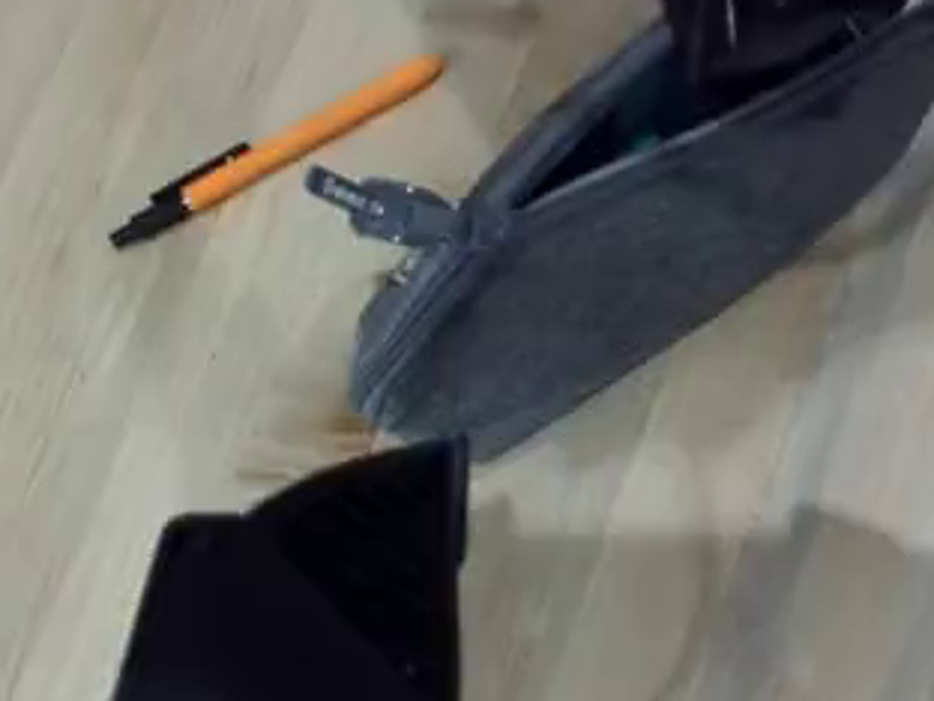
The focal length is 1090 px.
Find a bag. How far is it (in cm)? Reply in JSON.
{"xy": [675, 205], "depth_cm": 33.3}
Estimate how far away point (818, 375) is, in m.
0.393
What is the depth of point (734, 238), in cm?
36.1
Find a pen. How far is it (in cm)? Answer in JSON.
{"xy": [282, 145], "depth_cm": 42.1}
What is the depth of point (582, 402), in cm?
40.0
